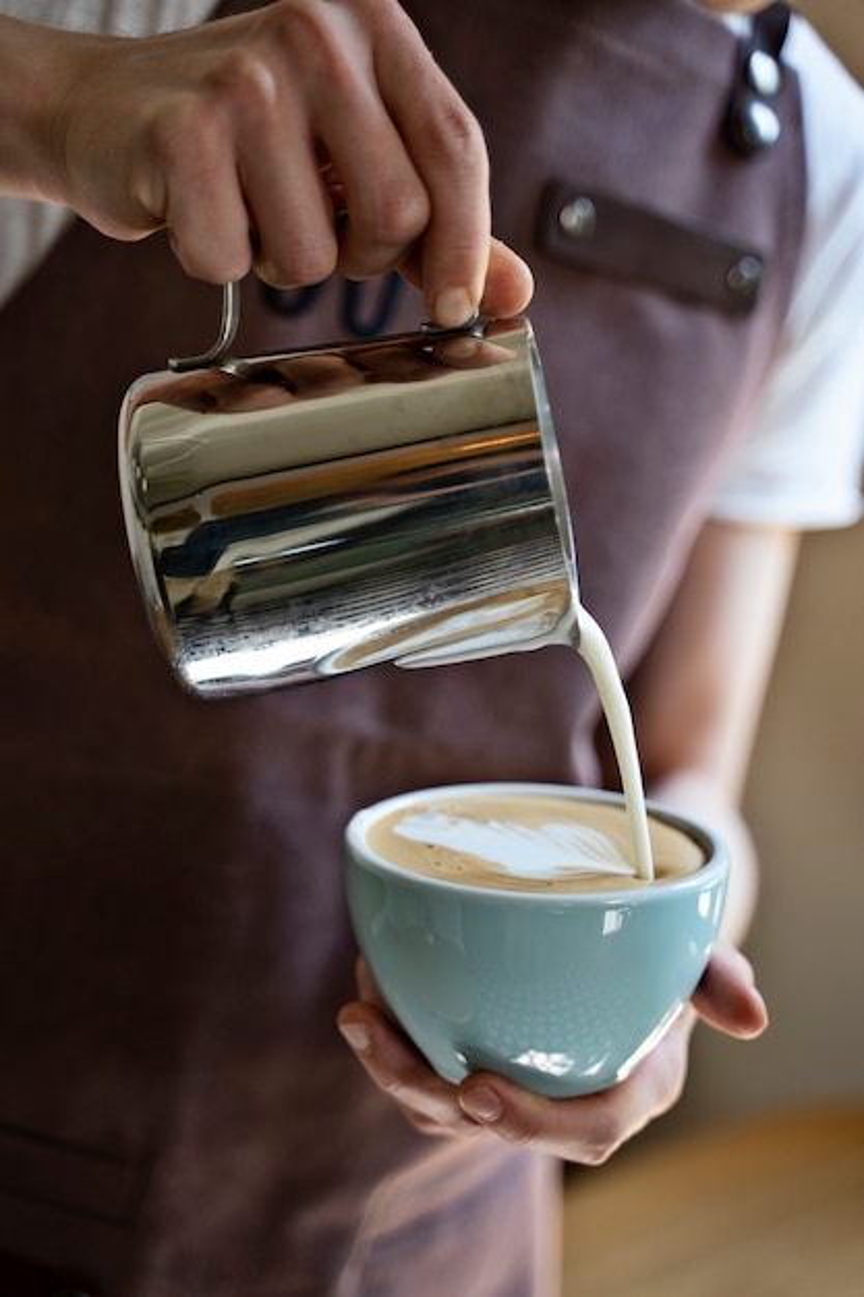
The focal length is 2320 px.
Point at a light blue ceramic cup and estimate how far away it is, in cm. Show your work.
Position in the image: (533, 958)
Edges: (359, 941), (703, 970)
Span in the image = √((703 − 359)² + (970 − 941)²) = 345 px
Actual span ≈ 9.1 cm
Depth = focal length × actual span / span in the image = 2320 × 9.1 / 345 = 61.2 cm
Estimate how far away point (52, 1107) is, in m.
0.75
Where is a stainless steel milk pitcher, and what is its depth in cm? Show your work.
Position in the image: (349, 506)
Edges: (129, 523), (560, 490)
Span in the image = √((560 − 129)² + (523 − 490)²) = 432 px
Actual span ≈ 10.2 cm
Depth = focal length × actual span / span in the image = 2320 × 10.2 / 432 = 54.8 cm
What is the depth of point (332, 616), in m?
0.56
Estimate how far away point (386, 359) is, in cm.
55.8
